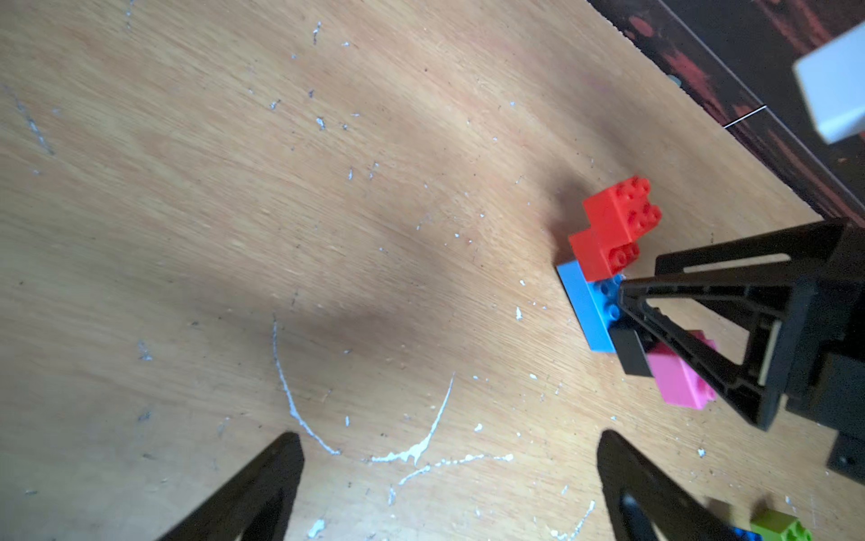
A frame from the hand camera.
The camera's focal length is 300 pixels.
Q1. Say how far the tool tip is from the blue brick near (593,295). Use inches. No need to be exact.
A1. roughly 6 inches

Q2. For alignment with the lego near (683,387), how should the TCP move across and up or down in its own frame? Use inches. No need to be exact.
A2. 6 inches to the right / 2 inches down

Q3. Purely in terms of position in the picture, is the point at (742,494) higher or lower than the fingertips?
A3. lower

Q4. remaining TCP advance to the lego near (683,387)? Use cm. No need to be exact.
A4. roughly 7 centimeters

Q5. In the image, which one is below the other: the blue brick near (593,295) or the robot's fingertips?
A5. the robot's fingertips

